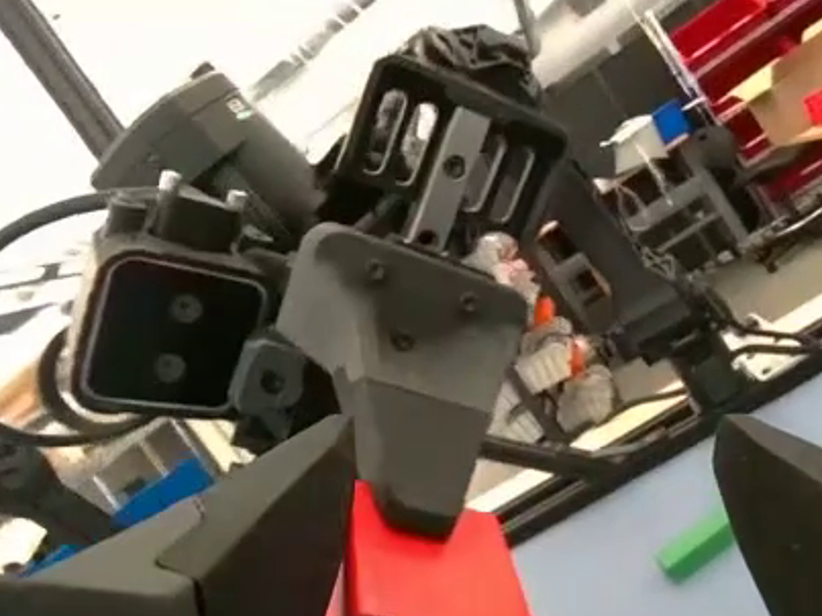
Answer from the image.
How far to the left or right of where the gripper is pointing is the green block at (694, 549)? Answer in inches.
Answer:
right by 5.4
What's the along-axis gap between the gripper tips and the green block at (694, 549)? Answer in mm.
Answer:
261
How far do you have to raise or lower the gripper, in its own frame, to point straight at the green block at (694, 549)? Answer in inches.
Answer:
down by 9.3
